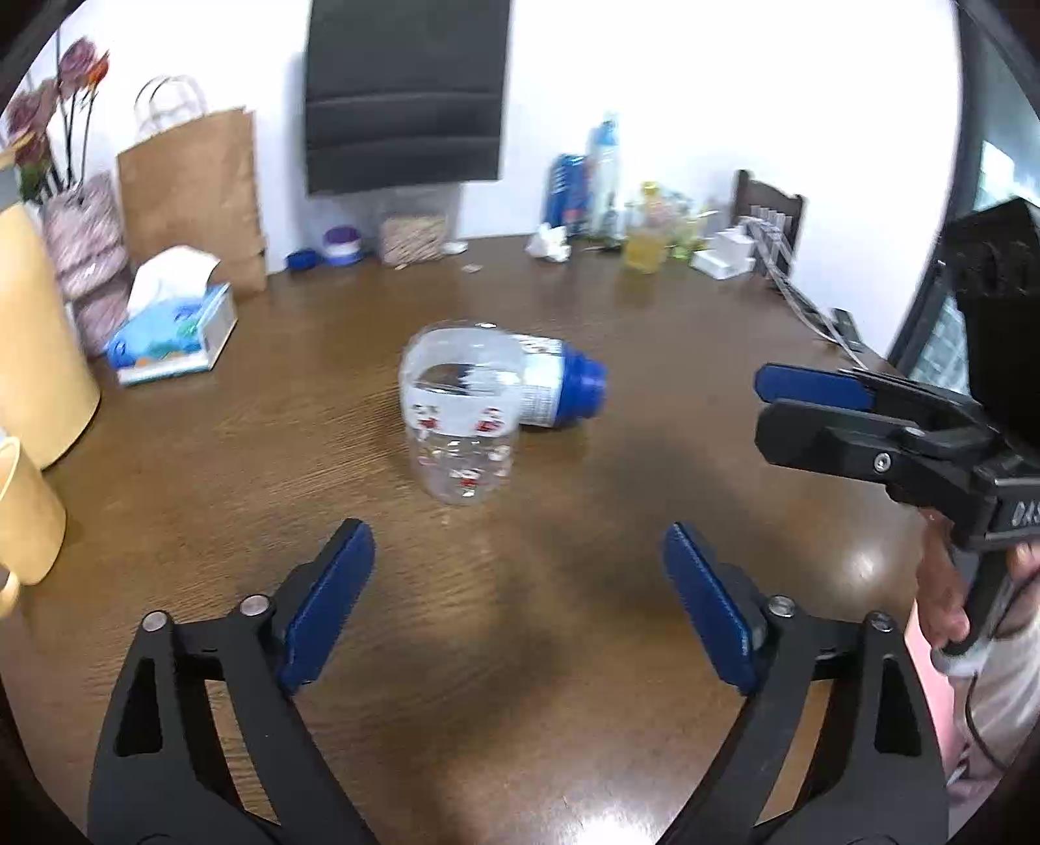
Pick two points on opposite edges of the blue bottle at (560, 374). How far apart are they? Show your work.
Physical span ≈ 5.9 cm
Endpoints: (560, 340), (560, 426)
Span in the image = 426 - 340 = 86 px
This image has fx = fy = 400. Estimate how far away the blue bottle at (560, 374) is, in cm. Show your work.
Depth = focal length * physical span / span in the image = 400 * 5.9 / 86 = 27.4 cm
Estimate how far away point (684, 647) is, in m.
0.179
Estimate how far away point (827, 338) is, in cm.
55.3
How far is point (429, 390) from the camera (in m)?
0.180
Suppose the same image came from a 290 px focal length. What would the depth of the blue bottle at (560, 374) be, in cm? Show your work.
Depth = focal length * physical span / span in the image = 290 * 5.9 / 86 = 19.9 cm
